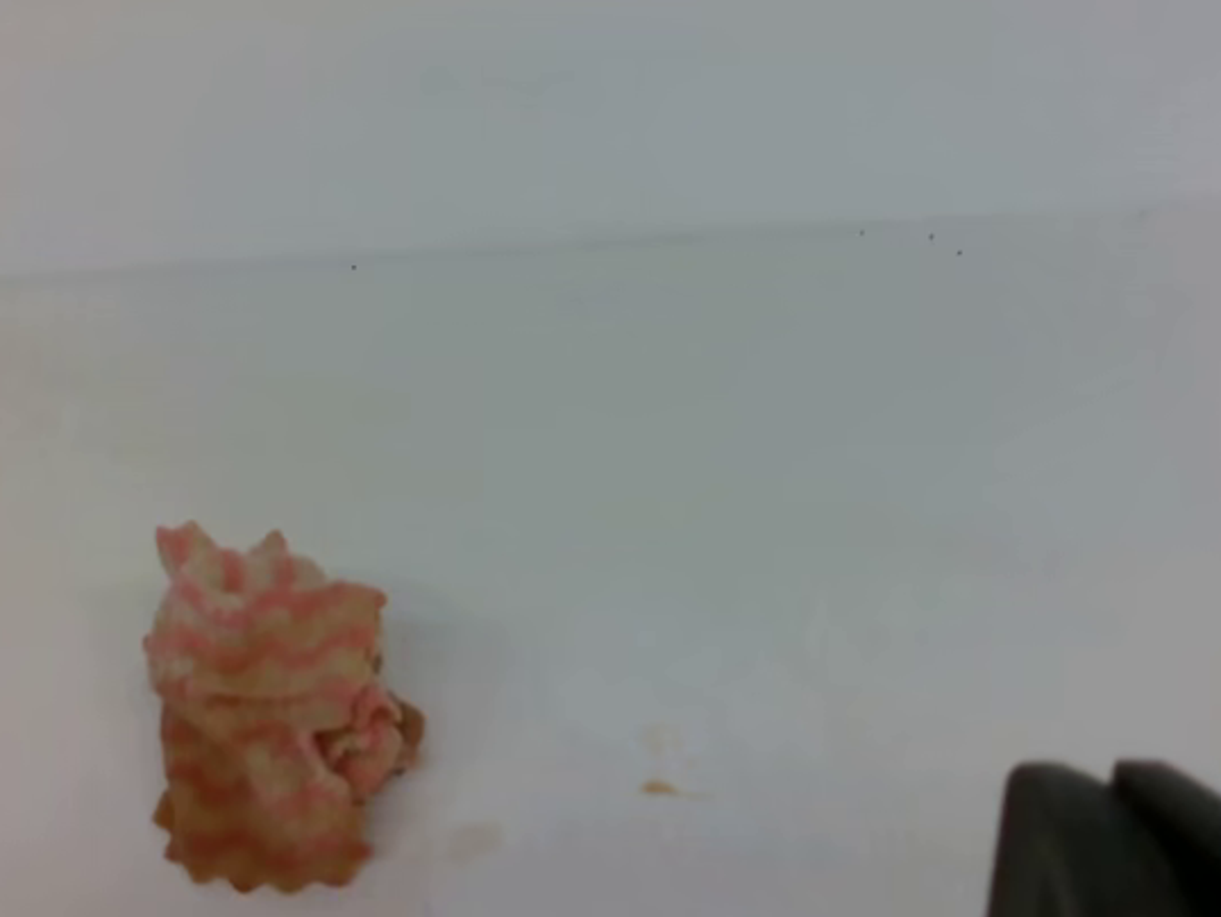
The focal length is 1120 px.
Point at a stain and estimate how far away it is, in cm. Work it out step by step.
Pixel: (473, 840)
Edges: (446, 848), (503, 834)
Apparent span = sqrt((503 - 446)**2 + (848 - 834)**2) = 59 px
Actual span ~ 1.4 cm
Distance from the camera = focal length * actual span / apparent span = 1120 * 1.4 / 59 = 26.6 cm
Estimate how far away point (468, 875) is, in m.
0.269
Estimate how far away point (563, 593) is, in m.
0.346
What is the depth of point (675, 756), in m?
0.300
